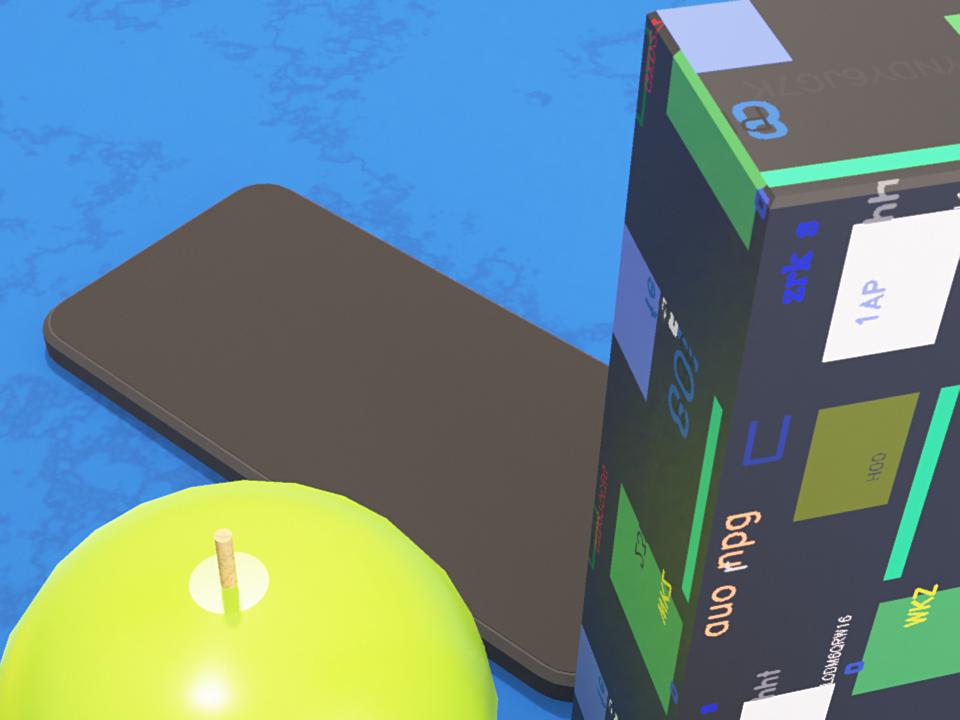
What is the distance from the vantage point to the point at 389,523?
25.9cm

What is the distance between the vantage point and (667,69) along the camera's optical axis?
180 millimetres

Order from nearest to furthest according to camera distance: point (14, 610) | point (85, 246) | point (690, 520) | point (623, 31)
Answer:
point (690, 520) → point (14, 610) → point (85, 246) → point (623, 31)

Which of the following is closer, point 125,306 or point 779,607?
point 779,607

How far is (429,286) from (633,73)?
0.12m

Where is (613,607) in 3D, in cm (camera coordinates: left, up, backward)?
(-2.0, -3.6, -23.9)

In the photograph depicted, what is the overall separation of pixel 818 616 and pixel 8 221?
10.47 inches

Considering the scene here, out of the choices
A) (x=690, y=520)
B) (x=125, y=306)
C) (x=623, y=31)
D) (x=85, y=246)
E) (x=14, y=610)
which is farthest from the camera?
(x=623, y=31)

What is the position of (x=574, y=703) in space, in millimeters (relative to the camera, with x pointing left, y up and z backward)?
(-16, -58, -274)

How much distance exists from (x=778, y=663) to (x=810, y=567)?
0.064ft

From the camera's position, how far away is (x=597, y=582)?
246 mm

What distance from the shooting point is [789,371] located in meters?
0.17

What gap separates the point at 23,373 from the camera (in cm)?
36.8

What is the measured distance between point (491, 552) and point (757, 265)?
0.551ft

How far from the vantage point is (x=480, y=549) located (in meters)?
0.32

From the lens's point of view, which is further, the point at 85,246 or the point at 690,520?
the point at 85,246

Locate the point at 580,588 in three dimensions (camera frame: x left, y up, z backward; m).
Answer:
(-0.020, -0.045, -0.316)

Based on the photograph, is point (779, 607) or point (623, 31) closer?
point (779, 607)

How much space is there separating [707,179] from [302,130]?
0.28 metres

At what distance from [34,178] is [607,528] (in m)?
0.24

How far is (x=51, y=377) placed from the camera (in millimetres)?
368

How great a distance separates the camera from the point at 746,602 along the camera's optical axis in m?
0.20

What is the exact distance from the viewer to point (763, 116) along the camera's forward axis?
168mm
